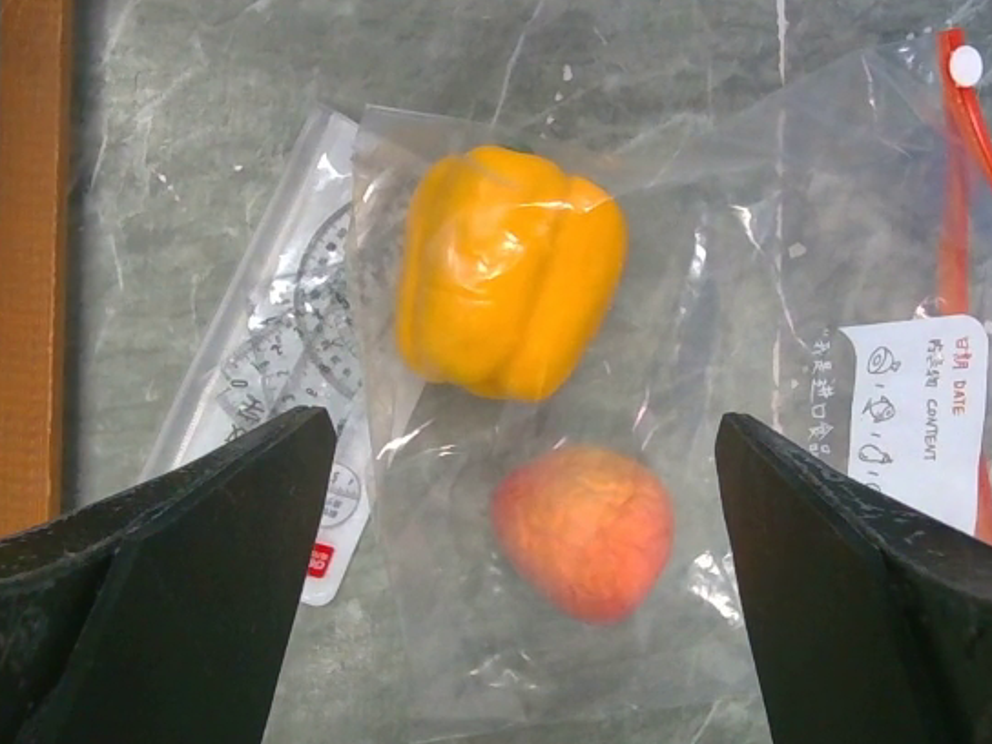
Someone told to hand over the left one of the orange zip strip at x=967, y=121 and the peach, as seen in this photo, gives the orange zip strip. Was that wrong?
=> Yes
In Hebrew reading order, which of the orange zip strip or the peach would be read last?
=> The peach
